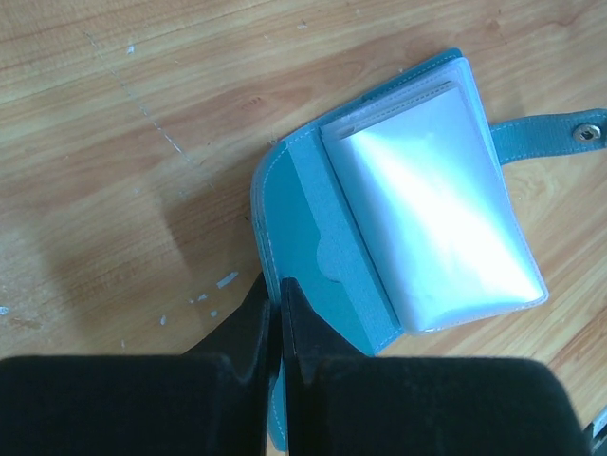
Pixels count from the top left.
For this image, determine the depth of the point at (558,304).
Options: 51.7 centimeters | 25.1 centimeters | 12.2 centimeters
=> 25.1 centimeters
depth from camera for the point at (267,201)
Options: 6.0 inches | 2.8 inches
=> 6.0 inches
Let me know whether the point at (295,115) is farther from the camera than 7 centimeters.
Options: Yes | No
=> Yes
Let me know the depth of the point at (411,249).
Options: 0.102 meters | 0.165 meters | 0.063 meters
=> 0.165 meters
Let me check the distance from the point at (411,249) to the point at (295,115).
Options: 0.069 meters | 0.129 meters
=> 0.069 meters
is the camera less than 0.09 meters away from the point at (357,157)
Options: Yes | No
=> No
